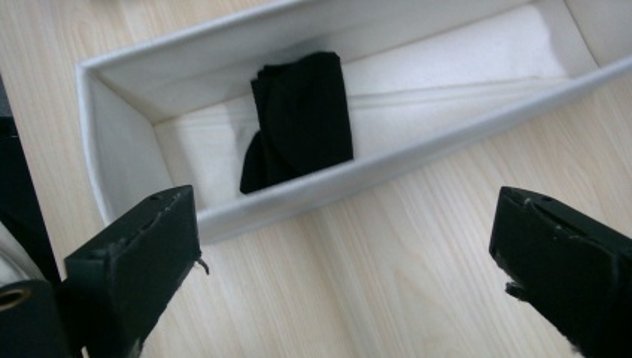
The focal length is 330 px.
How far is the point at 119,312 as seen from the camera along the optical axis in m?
0.060

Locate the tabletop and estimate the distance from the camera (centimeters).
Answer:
(351, 297), 25.7 centimeters

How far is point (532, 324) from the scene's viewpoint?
26.6 cm

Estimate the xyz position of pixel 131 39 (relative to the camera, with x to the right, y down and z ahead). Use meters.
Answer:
(-0.157, -0.119, 0.274)

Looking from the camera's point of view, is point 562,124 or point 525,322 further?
point 562,124

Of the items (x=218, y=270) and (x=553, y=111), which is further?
(x=553, y=111)

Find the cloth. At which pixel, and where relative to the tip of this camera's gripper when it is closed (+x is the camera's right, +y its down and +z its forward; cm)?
(298,118), offset (-2.1, -5.2, 13.5)

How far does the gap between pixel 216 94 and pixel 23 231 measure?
0.184 meters

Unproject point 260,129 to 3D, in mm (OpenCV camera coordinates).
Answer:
(-42, -38, 248)

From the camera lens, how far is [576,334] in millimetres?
66

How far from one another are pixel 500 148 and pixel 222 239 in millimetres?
251

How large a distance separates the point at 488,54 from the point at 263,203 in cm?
25.3

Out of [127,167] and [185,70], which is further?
[185,70]

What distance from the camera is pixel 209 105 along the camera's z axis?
0.852ft

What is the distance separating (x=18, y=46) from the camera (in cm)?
26.5

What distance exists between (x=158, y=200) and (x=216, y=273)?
0.187m

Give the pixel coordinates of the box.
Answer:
(313, 197)

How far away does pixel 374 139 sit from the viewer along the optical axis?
271mm

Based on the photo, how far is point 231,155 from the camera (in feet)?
0.849

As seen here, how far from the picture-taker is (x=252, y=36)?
197 millimetres
